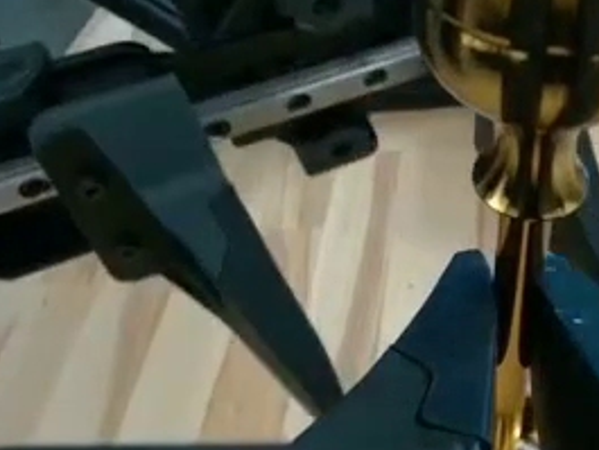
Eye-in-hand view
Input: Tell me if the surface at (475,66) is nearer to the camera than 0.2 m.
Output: yes
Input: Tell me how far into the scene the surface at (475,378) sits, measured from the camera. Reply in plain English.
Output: Measured from the camera, the surface at (475,378) is 0.068 m away.
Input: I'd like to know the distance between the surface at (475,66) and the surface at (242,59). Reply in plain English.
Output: The actual distance between the surface at (475,66) and the surface at (242,59) is close to 0.102 m.
